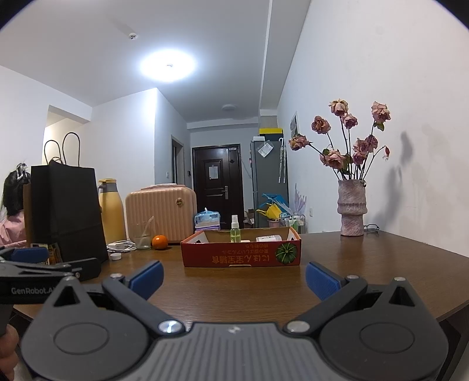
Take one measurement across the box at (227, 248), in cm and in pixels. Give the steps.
Actual size ≈ 32.1 cm
Endpoints: (181, 250), (300, 245)
Apparent size = √((300 - 181)² + (250 - 245)²) = 119 px
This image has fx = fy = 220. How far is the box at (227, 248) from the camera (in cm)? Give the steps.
Depth = focal length × actual size / apparent size = 220 × 32.1 / 119 = 59.3 cm
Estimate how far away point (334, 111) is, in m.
0.712
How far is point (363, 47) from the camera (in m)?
0.725
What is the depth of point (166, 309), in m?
0.350
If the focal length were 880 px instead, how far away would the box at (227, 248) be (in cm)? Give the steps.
Depth = focal length × actual size / apparent size = 880 × 32.1 / 119 = 237.4 cm
